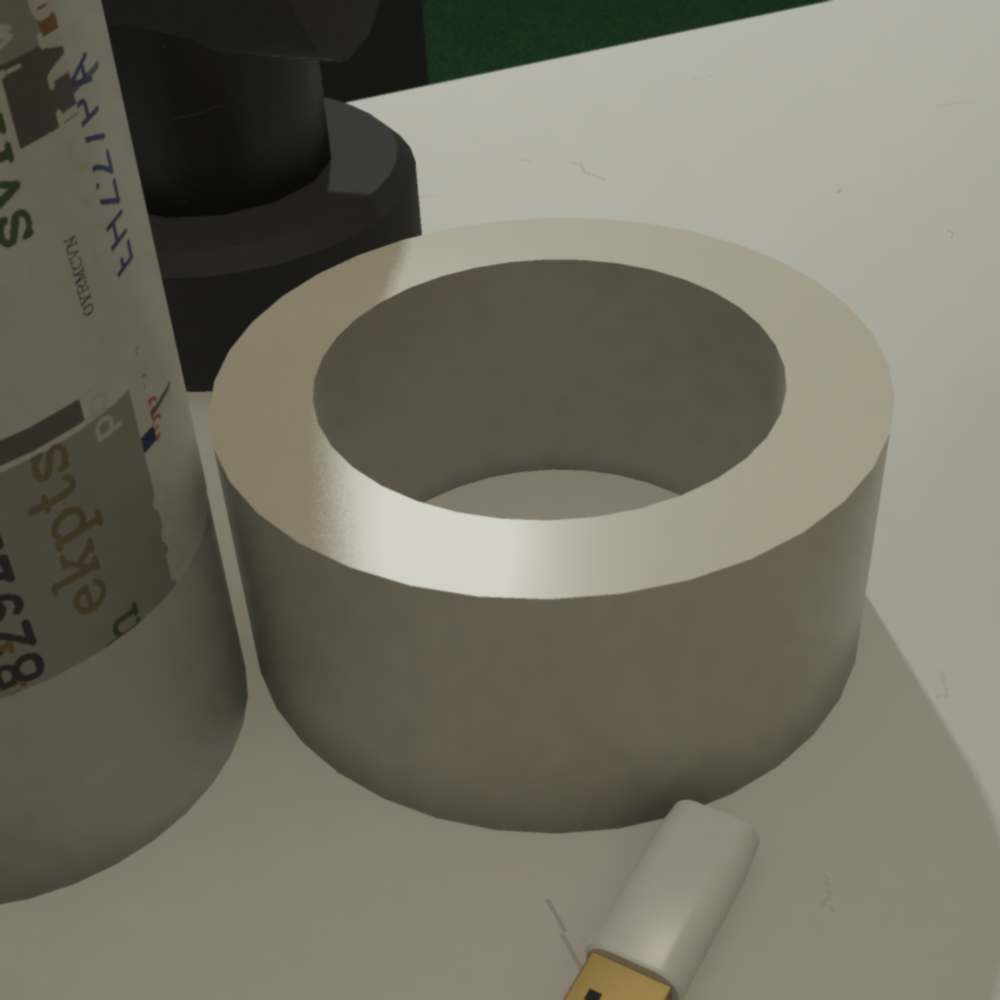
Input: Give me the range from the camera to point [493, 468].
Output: 28.7 centimeters
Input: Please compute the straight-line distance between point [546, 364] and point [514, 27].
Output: 276.3 centimeters
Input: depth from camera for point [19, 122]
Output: 15.6 centimeters
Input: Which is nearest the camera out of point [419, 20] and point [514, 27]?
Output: Point [419, 20]
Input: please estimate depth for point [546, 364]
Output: 27.3 centimeters
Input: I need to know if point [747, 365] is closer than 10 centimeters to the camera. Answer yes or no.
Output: No
